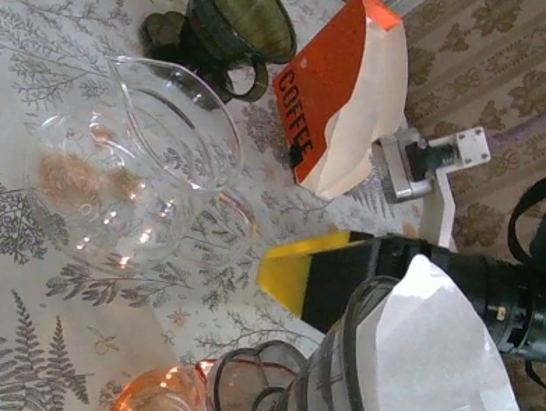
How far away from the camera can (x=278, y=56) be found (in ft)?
1.429

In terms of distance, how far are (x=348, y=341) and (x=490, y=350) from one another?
8.7cm

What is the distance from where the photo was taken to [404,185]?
327 millimetres

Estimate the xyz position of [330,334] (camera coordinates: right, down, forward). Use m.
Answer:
(0.021, 0.048, 0.201)

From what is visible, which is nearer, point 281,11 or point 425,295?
point 425,295

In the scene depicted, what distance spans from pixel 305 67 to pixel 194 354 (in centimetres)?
31.6

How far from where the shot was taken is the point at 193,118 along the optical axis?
1.487 feet

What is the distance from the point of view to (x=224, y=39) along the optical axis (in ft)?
1.337

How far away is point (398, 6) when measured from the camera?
3.094 ft

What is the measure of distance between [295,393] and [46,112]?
0.787 feet

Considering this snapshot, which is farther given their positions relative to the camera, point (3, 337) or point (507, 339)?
point (507, 339)

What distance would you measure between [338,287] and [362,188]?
0.361m

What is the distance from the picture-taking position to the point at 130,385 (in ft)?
0.928

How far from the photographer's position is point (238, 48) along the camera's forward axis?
41.0 cm

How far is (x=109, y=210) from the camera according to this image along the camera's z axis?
13.47 inches

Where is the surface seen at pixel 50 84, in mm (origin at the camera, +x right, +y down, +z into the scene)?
(-146, -80, 352)

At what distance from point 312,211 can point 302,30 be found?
283mm

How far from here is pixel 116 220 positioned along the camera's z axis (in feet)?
1.124

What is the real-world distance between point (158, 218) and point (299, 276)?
0.125 m

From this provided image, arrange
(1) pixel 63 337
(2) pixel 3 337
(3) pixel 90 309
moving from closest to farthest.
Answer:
(2) pixel 3 337
(1) pixel 63 337
(3) pixel 90 309

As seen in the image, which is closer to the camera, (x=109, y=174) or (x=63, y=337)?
(x=63, y=337)

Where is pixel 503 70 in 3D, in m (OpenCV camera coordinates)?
(0.330, -0.193, 0.844)

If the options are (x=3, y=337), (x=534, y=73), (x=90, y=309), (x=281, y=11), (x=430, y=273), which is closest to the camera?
(x=430, y=273)
